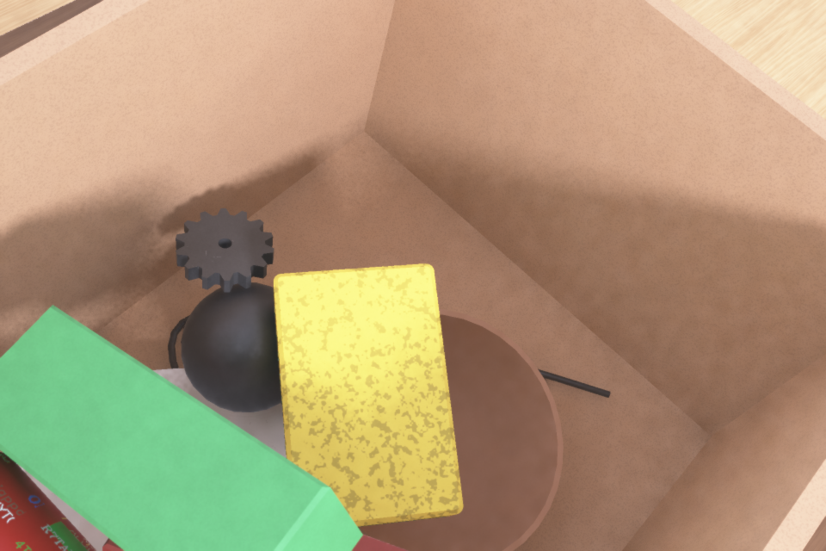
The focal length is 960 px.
Checking the gear seen at (224, 250) against the spot at (765, 527), the farther from the camera turns out to be the gear seen at (224, 250).
Comparing the spot at (588, 222) with the sponge seen at (368, 390), the nearer to the camera is the sponge seen at (368, 390).
Looking through the camera, the spot at (455, 406) is about 523 mm away.
Of the ball seen at (234, 349) and the spot at (320, 177), the one with the larger depth is the spot at (320, 177).
